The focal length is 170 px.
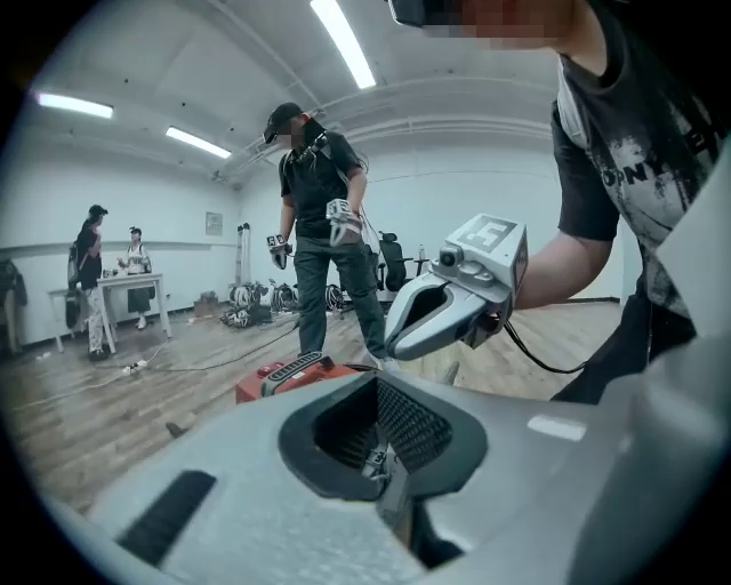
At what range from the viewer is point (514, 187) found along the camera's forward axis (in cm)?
202.7

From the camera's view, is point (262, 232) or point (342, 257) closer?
point (342, 257)

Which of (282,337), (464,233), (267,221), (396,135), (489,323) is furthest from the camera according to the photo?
(267,221)

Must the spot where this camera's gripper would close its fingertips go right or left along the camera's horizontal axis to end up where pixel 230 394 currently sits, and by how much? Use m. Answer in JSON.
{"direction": "left", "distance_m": 0.763}

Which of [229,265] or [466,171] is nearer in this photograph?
[466,171]

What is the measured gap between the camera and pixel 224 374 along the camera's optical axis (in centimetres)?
86.3

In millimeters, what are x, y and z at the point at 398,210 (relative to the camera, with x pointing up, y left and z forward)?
(1291, -458, 2664)

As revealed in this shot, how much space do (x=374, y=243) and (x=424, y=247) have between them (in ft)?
2.731

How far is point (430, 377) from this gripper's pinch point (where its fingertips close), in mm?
964

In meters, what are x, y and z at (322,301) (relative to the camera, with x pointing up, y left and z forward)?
(-0.080, 0.310, 1.089)

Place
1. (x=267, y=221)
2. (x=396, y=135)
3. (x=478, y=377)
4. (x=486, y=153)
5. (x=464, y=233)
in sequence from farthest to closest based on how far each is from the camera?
(x=267, y=221), (x=396, y=135), (x=486, y=153), (x=478, y=377), (x=464, y=233)

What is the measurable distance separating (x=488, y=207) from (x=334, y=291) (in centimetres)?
283.4

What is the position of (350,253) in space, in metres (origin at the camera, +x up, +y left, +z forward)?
(0.215, 0.121, 1.009)

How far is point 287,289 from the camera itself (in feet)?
9.755

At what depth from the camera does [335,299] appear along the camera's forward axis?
2.770 meters

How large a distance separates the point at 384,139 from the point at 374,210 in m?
1.454

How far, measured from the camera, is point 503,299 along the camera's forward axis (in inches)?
5.58

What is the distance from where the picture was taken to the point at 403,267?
2.469 meters

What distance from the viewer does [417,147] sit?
95.82 inches

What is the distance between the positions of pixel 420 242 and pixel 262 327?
256.2cm

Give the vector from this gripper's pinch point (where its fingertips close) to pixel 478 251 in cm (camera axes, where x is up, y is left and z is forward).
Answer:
(9.4, -11.1, 5.9)

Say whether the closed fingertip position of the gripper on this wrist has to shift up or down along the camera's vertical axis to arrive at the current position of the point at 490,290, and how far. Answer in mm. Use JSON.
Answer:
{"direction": "up", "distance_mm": 51}

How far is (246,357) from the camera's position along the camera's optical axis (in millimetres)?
1136

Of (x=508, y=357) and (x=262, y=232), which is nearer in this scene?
(x=508, y=357)

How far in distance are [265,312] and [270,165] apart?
11.880ft

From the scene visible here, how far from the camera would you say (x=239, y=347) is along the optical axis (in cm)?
128.4

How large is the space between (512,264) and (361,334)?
5.332 ft
